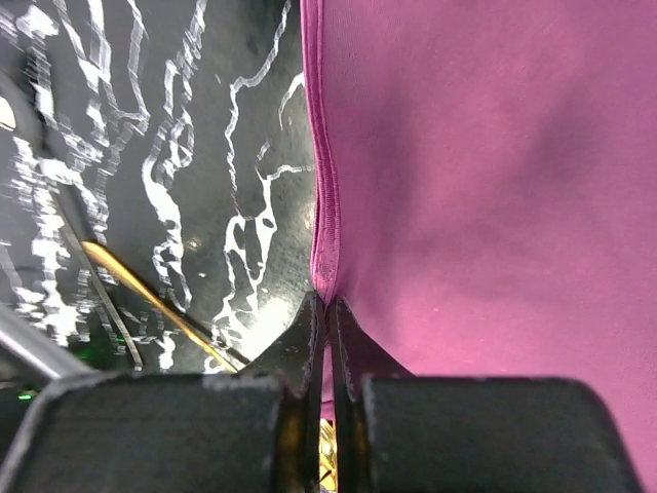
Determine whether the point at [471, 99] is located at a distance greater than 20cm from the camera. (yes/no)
no

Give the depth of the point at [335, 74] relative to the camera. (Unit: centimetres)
around 14.1cm

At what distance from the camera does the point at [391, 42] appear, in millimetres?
around 136mm

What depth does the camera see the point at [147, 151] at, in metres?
around 0.203m

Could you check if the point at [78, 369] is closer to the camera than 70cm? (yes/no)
yes

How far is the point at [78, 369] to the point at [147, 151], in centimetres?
around 21.6cm

